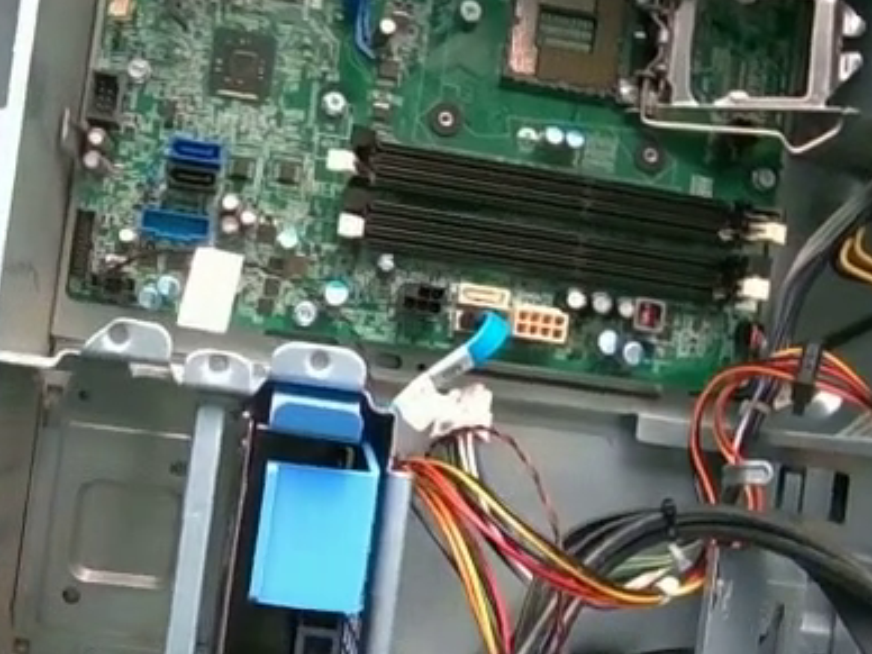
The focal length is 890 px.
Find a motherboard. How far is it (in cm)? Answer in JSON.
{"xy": [376, 50], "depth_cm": 30.2}
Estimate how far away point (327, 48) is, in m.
0.300
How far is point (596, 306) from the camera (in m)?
0.300
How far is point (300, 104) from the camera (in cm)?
29.9
